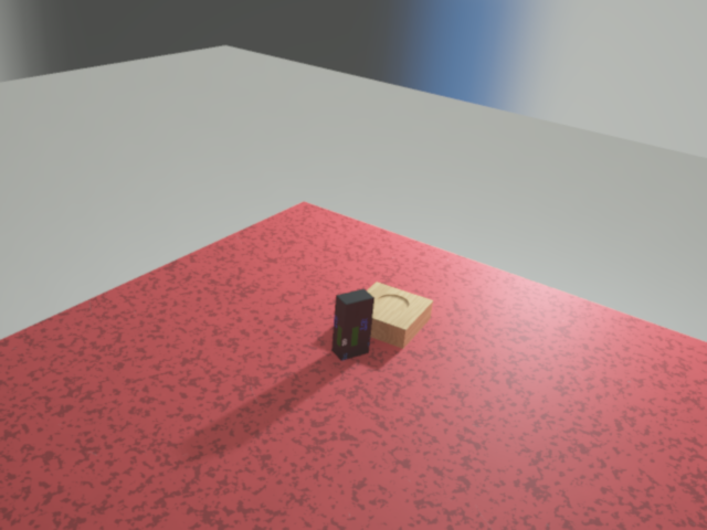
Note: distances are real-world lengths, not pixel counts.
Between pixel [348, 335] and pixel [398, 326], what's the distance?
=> approx. 0.08 m
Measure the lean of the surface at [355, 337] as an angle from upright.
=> approx. 0°
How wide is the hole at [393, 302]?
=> approx. 0.05 m
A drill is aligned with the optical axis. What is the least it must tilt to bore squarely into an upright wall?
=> approx. 28°
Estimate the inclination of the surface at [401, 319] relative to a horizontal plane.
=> approx. 0°
